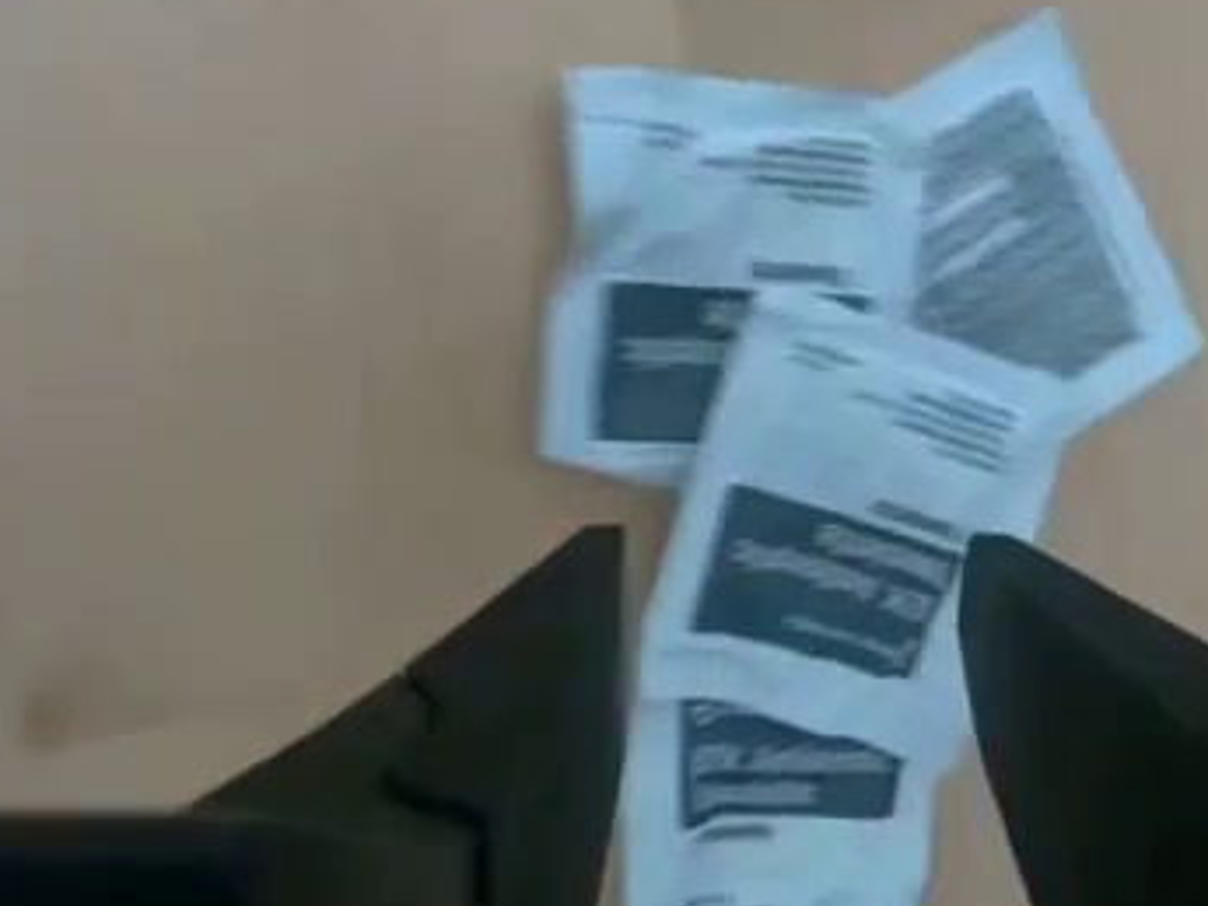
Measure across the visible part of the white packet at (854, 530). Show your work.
Real span ≈ 5.6 cm
Opposite edges: (791, 720), (921, 332)
Span in pixels = sqrt((921 - 791)^2 + (720 - 332)^2) = 409 px
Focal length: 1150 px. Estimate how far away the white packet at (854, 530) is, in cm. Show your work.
Distance from the camera = focal length * real span / span in pixels = 1150 * 5.6 / 409 = 15.7 cm
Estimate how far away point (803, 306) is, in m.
0.152
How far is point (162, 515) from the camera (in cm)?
13.4
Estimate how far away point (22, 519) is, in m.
0.130
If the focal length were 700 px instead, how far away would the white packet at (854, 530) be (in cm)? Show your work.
Distance from the camera = focal length * real span / span in pixels = 700 * 5.6 / 409 = 9.6 cm
